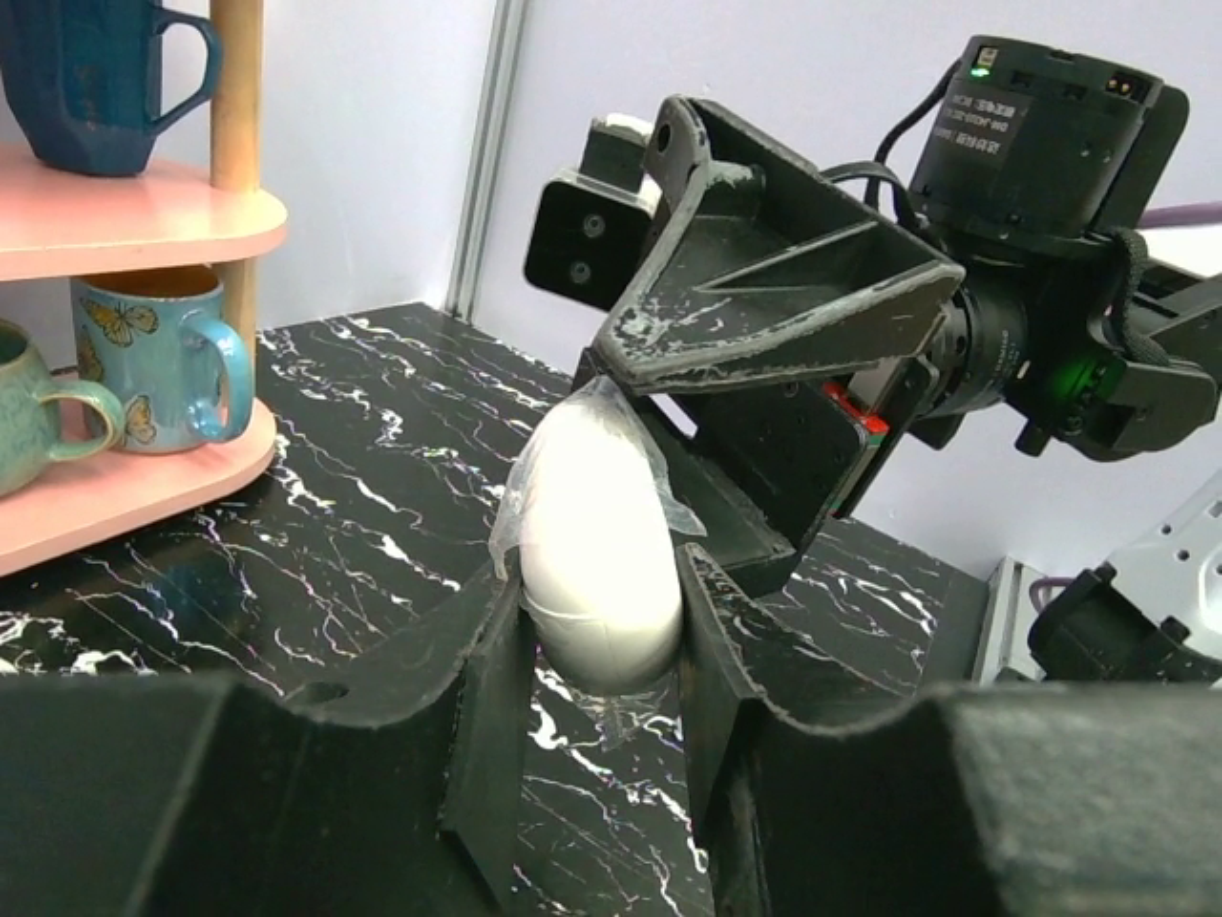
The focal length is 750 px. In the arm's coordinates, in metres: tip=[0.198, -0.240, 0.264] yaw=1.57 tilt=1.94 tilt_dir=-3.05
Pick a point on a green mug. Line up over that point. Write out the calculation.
Green mug: at (31, 434)
Spot straight below the gripper: (604, 562)
Error right in the picture ≈ -0.296 m
Error up in the picture ≈ 0.255 m
Picture right, in the arm's axes = (cos(yaw), sin(yaw)) = (cos(1.57), sin(1.57)) = (0.001, 1.000)
Picture up, in the arm's axes = (-sin(yaw), cos(yaw)) = (-1.000, 0.001)
Move = error right × picture right + error up × picture up = -0.296 × (0.001, 1.000) + 0.255 × (-1.000, 0.001) = (-0.255, -0.296) m
New position = tip + move = (0.198, -0.240) + (-0.255, -0.296) = (-0.057, -0.536) m
Length of the move = √((-0.255)² + (-0.296)²) = 0.391 m
Lined up already (within 0.02 m)? 0.391 ≥ 0.02, so no
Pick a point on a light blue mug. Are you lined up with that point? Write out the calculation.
Light blue mug: at (155, 342)
Spot straight below the gripper: (604, 562)
Error right in the picture ≈ -0.261 m
Error up in the picture ≈ 0.320 m
Picture right, in the arm's axes = (cos(yaw), sin(yaw)) = (cos(1.57), sin(1.57)) = (0.001, 1.000)
Picture up, in the arm's axes = (-sin(yaw), cos(yaw)) = (-1.000, 0.001)
Move = error right × picture right + error up × picture up = -0.261 × (0.001, 1.000) + 0.320 × (-1.000, 0.001) = (-0.320, -0.261) m
New position = tip + move = (0.198, -0.240) + (-0.320, -0.261) = (-0.122, -0.501) m
Length of the move = √((-0.320)² + (-0.261)²) = 0.413 m
Lined up (within 0.02 m)? 0.413 ≥ 0.02, so no
